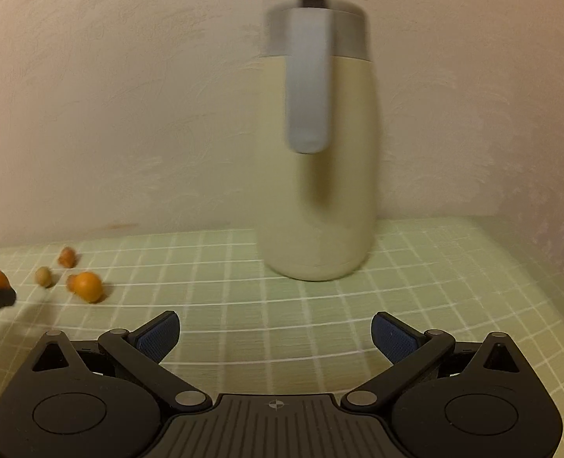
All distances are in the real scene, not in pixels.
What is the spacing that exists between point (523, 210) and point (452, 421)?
25.41 inches

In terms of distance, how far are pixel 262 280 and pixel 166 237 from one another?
16.0 centimetres

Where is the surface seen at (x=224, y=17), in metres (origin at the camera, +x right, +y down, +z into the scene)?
(-0.067, -0.257, 0.282)

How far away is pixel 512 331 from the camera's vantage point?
216 millimetres

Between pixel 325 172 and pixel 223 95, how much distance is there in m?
0.188

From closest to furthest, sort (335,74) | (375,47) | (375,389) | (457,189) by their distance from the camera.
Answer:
(375,389) < (335,74) < (375,47) < (457,189)

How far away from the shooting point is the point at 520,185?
1.428 ft

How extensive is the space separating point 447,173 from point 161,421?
0.481 m

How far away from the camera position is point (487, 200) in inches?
17.42

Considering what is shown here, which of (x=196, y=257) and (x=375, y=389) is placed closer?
(x=375, y=389)

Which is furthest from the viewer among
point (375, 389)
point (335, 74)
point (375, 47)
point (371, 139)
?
point (375, 47)

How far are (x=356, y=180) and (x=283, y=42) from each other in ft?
0.438

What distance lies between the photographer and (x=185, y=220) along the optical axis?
409 millimetres

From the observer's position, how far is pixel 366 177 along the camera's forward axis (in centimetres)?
25.2

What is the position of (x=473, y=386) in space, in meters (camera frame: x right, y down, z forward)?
(0.047, 0.037, 0.052)

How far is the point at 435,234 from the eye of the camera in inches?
14.85

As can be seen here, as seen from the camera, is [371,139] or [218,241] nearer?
[371,139]

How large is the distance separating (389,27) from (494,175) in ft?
1.036

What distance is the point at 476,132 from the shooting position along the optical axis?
379 mm

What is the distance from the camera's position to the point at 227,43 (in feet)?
0.983

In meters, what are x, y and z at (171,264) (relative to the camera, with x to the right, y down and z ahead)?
(-0.129, 0.041, 0.325)

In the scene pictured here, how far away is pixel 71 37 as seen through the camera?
0.253 metres
